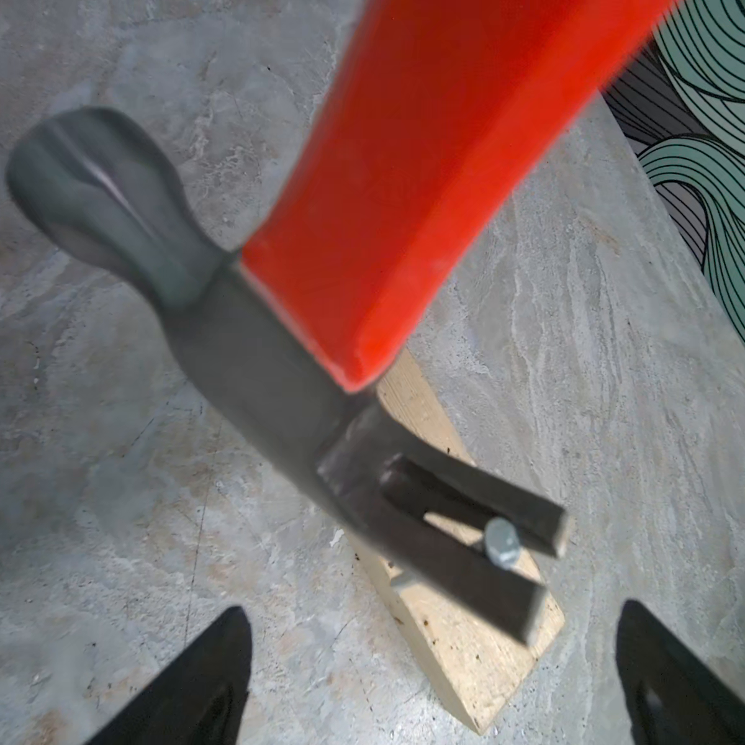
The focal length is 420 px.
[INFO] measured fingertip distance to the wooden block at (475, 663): 15.3 centimeters
